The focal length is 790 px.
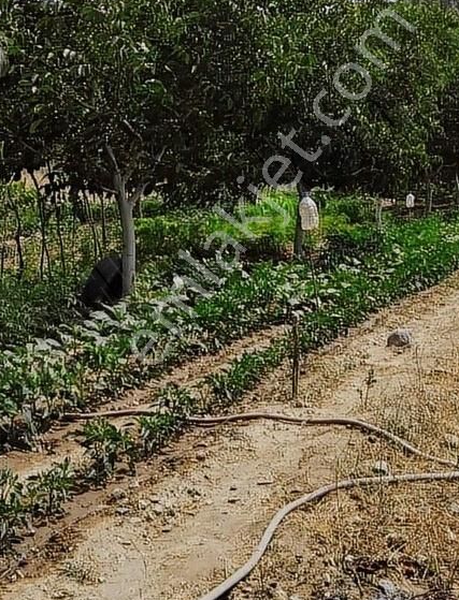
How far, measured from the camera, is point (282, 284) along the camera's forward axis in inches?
349

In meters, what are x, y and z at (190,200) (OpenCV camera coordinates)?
(-0.58, -1.51, 11.77)

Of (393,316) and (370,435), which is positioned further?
(393,316)

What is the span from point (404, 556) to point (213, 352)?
428 cm

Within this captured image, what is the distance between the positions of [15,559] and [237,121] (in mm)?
6806

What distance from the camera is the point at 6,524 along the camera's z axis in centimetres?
468

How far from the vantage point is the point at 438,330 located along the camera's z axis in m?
10.1

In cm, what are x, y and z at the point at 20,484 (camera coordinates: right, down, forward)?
(-121, 106, 489)

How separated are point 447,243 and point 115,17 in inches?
377

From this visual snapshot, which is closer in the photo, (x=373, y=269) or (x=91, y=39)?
(x=91, y=39)

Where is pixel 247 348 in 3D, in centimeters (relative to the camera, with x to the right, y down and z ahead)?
(22, 52, 897)

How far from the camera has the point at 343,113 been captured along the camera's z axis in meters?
11.8

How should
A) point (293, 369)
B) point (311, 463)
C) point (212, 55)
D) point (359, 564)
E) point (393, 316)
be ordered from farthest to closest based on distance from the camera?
point (393, 316)
point (212, 55)
point (293, 369)
point (311, 463)
point (359, 564)

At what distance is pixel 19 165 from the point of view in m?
9.44

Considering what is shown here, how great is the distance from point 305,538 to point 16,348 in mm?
3307

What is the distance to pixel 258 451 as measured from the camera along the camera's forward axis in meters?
6.14

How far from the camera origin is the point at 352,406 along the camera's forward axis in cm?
709

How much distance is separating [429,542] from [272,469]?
146 centimetres

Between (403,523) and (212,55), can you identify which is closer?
(403,523)

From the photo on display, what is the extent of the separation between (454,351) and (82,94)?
16.5 feet

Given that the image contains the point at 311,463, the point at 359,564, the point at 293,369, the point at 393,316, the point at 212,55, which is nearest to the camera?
the point at 359,564

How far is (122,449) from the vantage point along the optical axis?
583 centimetres

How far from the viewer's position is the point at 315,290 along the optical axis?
921 centimetres
